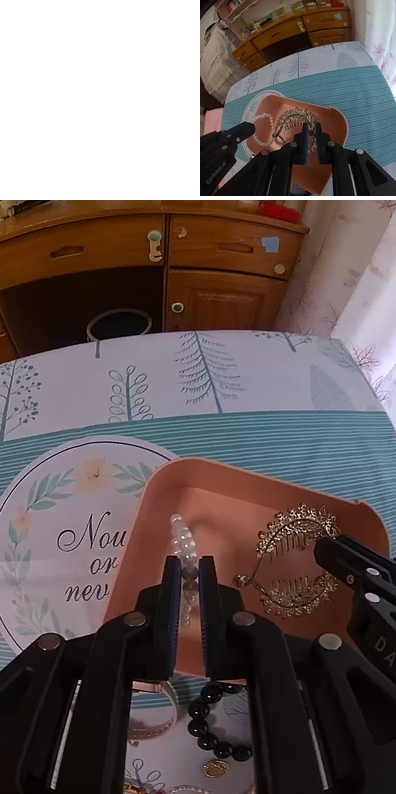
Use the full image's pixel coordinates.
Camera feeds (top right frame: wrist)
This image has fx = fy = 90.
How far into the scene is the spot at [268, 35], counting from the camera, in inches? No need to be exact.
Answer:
Maybe 30 inches.
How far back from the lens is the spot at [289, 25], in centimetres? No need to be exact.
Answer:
Depth: 67 centimetres.
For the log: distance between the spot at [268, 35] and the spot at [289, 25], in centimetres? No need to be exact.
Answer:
Estimated: 24 centimetres.
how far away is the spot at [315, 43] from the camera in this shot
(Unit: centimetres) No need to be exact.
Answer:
80 centimetres from the camera.
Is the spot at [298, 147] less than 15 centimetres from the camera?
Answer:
yes
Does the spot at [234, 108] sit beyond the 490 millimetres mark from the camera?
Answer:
no
